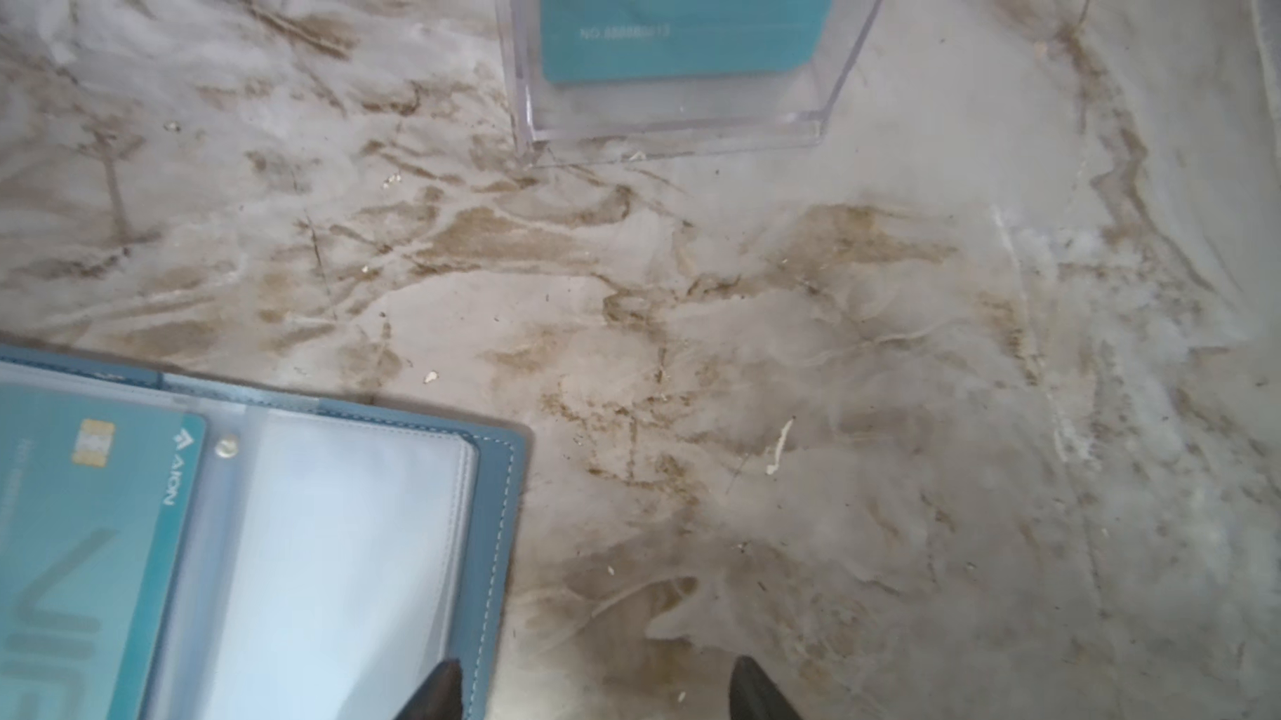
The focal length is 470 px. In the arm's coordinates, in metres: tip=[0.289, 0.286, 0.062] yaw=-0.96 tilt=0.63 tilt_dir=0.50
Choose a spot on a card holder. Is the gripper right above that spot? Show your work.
Card holder: pixel (333, 580)
Spot straight below the gripper: (579, 627)
Gap right in the image ≈ -0.065 m
Gap up in the image ≈ 0.015 m
Image right, in the arm's axes = (cos(yaw), sin(yaw)) = (cos(-0.96), sin(-0.96)) = (0.574, -0.819)
Image up, in the arm's axes = (-sin(yaw), cos(yaw)) = (0.819, 0.574)
Move = gap right × image right + gap up × image up = -0.065 × (0.574, -0.819) + 0.015 × (0.819, 0.574) = (-0.025, 0.062) m
Goal = tip + move = (0.289, 0.286) + (-0.025, 0.062) = (0.264, 0.348) m
Length of the move = √((-0.025)² + 0.062²) = 0.067 m
Lined up (within 0.02 m)? 0.067 ≥ 0.02, so no
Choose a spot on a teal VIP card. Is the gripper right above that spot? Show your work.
Teal VIP card: pixel (71, 492)
Spot straight below the gripper: (579, 627)
Gap right in the image ≈ -0.130 m
Gap up in the image ≈ 0.036 m
Image right, in the arm's axes = (cos(yaw), sin(yaw)) = (cos(-0.96), sin(-0.96)) = (0.574, -0.819)
Image up, in the arm's axes = (-sin(yaw), cos(yaw)) = (0.819, 0.574)
Move = gap right × image right + gap up × image up = -0.130 × (0.574, -0.819) + 0.036 × (0.819, 0.574) = (-0.045, 0.127) m
Goal = tip + move = (0.289, 0.286) + (-0.045, 0.127) = (0.244, 0.413) m
Length of the move = √((-0.045)² + 0.127²) = 0.135 m
Lined up (within 0.02 m)? 0.135 ≥ 0.02, so no
